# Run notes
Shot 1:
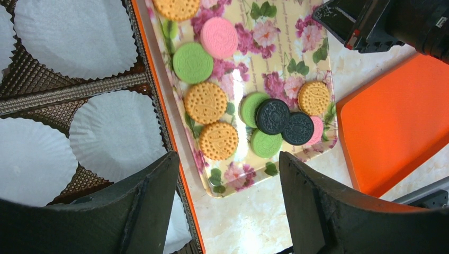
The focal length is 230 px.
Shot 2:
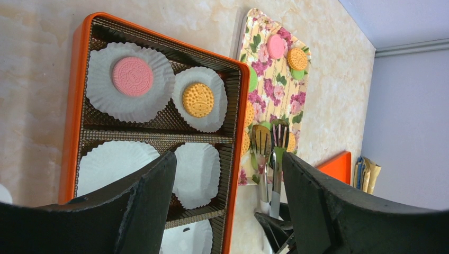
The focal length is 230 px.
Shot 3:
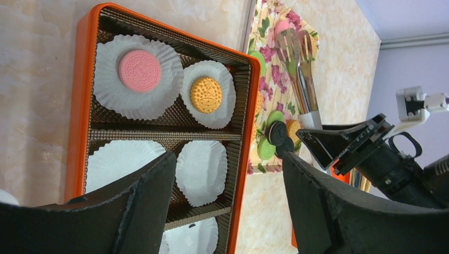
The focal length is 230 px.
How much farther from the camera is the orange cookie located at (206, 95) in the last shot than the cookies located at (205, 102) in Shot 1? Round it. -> 4 centimetres
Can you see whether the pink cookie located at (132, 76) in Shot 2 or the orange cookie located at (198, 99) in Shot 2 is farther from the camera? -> the orange cookie
